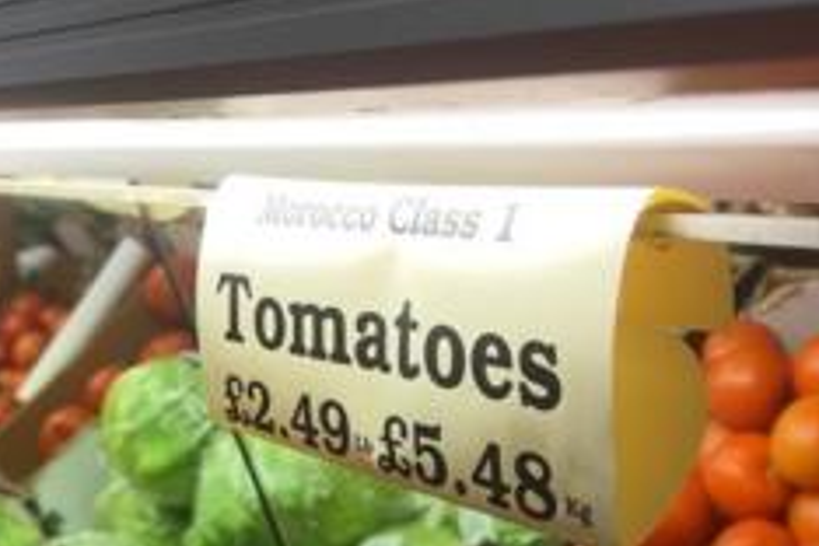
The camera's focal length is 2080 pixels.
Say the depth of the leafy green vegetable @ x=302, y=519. 127.5 cm or so.
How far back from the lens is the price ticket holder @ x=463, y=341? That's 69.5 cm.
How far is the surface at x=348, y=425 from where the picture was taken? Around 74.9 cm.
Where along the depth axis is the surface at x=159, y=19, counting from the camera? I'd estimate 67.8 cm.
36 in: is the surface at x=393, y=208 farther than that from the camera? no
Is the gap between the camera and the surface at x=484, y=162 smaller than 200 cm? yes
